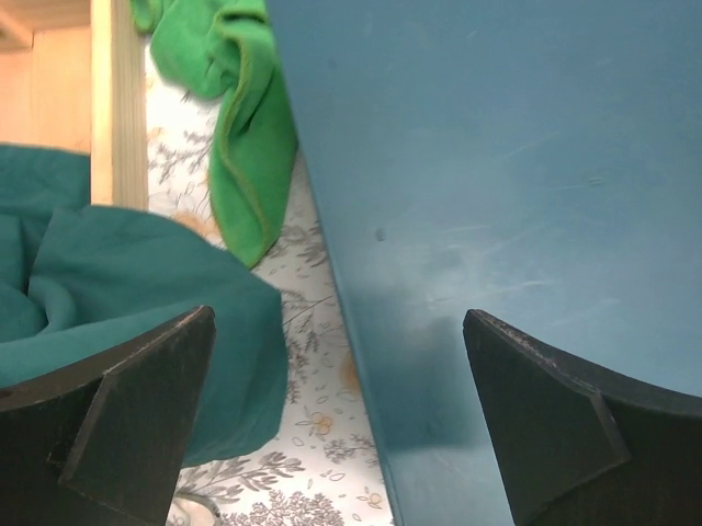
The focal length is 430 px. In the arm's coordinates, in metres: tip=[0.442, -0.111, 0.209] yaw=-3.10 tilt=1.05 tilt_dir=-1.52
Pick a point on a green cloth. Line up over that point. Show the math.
Green cloth: at (213, 46)
Going straight down, the gripper lands at: (340, 322)
Gap right in the image ≈ -0.102 m
Gap up in the image ≈ 0.211 m
Image right, in the arm's axes = (cos(yaw), sin(yaw)) = (cos(-3.10), sin(-3.10)) = (-0.999, -0.042)
Image up, in the arm's axes = (-sin(yaw), cos(yaw)) = (0.042, -0.999)
Move = gap right * image right + gap up * image up = -0.102 * (-0.999, -0.042) + 0.211 * (0.042, -0.999) = (0.111, -0.207) m
Goal = tip + move = (0.442, -0.111) + (0.111, -0.207) = (0.553, -0.318) m
Length of the move = sqrt(0.111^2 + (-0.207)^2) = 0.235 m
Already lined up (within 0.02 m)? 0.235 >= 0.02, so no
